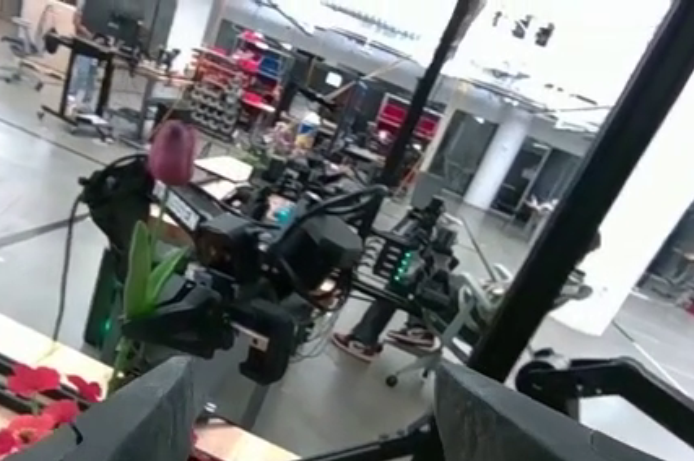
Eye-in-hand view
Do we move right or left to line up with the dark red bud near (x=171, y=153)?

left

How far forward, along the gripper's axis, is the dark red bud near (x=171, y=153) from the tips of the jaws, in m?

0.299m

